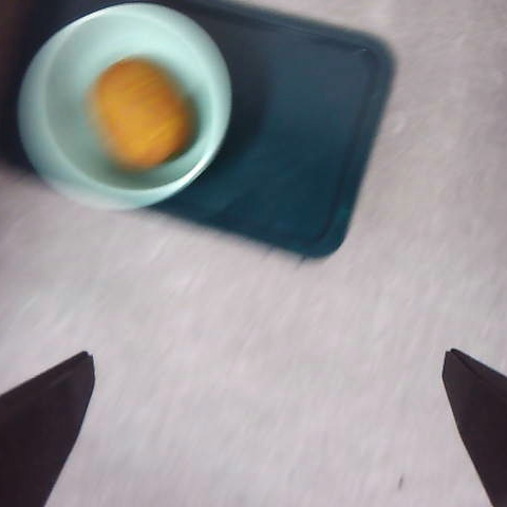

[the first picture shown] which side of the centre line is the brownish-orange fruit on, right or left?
left
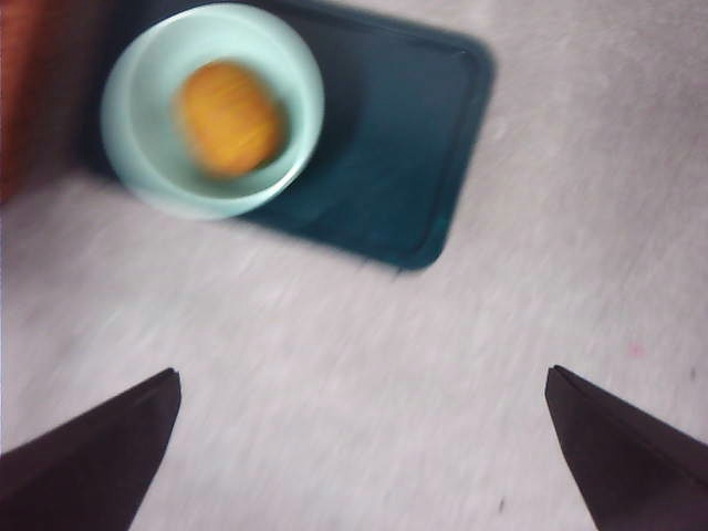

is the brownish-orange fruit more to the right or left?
left
